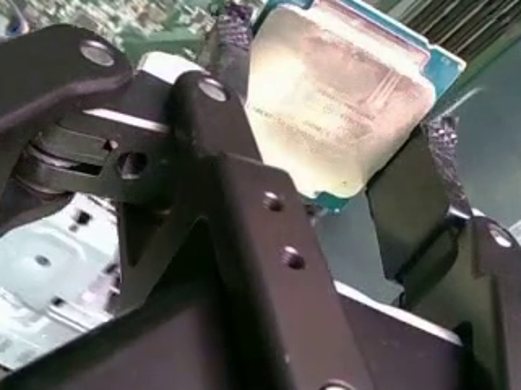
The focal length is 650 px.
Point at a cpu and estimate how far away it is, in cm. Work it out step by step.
Location: (343, 90)
Opposite edges: (250, 48), (405, 141)
Size in the image = √((405 − 250)² + (141 − 48)²) = 181 px
Physical size ≈ 4.2 cm
Depth = focal length × physical size / size in the image = 650 × 4.2 / 181 = 15.1 cm
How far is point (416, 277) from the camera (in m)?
0.128
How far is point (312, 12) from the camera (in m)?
0.134
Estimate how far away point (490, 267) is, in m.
0.106
